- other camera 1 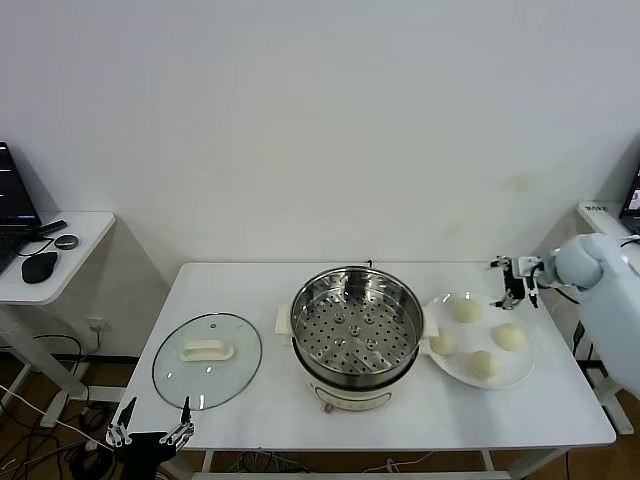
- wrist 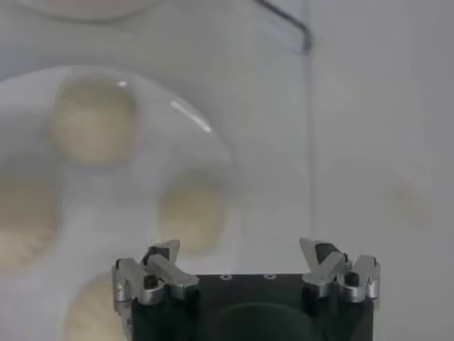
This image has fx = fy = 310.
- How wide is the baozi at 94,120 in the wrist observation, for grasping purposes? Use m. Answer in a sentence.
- The width across the baozi at 94,120 in the wrist observation works out to 0.086 metres.
